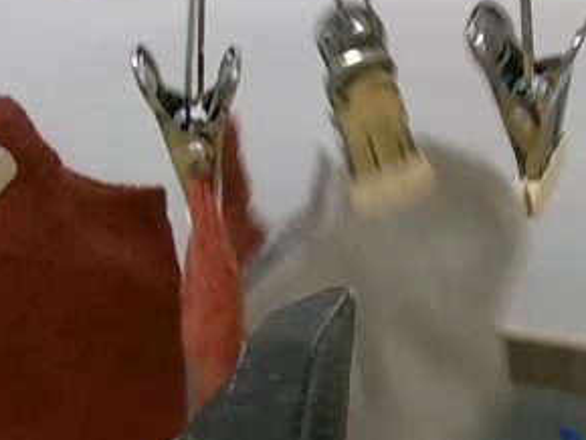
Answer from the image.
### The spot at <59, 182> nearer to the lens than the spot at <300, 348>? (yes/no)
No

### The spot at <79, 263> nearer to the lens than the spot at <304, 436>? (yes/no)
No

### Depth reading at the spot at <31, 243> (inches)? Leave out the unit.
10.7

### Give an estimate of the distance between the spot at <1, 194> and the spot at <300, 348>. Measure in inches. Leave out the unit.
8.1

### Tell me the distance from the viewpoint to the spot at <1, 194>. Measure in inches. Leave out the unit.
10.3

